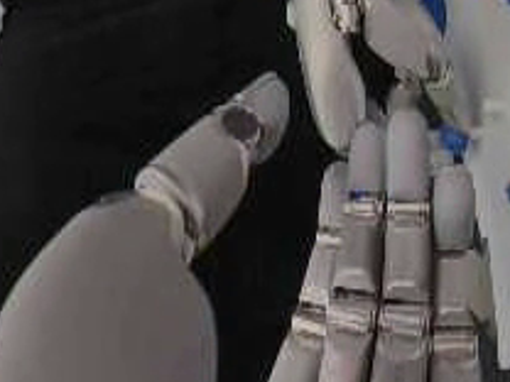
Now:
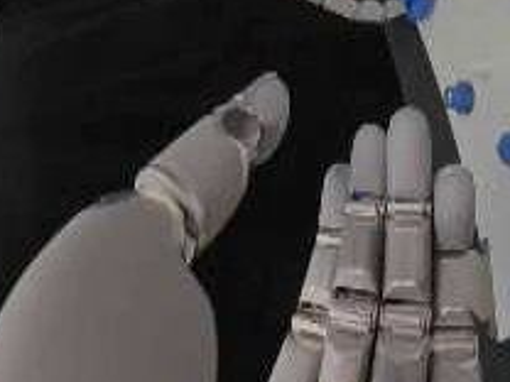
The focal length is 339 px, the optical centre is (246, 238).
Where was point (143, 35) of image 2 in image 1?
[155, 40]
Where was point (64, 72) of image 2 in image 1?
[76, 73]
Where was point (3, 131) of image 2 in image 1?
[13, 128]
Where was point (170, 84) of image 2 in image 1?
[181, 91]
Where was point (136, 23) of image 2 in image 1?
[148, 27]
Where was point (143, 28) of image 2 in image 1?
[155, 32]
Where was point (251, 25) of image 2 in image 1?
[263, 35]
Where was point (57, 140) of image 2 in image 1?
[67, 141]
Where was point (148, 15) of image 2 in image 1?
[160, 20]
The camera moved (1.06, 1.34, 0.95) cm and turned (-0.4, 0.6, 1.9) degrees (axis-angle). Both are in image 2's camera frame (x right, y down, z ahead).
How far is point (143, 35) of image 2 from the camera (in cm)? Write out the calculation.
In image 1: (155, 40)
Lens distortion: too large to triangulate
Estimated depth: about 104.5 cm
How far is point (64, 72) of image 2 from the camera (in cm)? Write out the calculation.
In image 1: (76, 73)
Lens distortion: too large to triangulate
Estimated depth: about 106.7 cm
